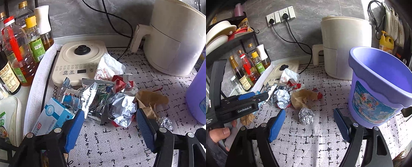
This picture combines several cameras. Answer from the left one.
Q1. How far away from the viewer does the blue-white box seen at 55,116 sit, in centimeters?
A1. About 16.4 centimeters from the camera.

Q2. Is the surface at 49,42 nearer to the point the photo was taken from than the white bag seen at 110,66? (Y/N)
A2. N.

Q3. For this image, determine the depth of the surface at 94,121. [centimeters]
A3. Roughly 19.5 centimeters from the viewpoint.

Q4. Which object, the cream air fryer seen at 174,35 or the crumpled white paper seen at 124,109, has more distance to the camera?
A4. The cream air fryer.

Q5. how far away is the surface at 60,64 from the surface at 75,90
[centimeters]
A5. Best guess: 13.8 centimeters.

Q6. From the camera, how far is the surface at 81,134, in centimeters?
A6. Roughly 18.7 centimeters from the viewpoint.

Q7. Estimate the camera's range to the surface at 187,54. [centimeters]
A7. The camera is 22.5 centimeters from the surface at 187,54.

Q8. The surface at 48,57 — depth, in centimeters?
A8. Its depth is about 32.3 centimeters.

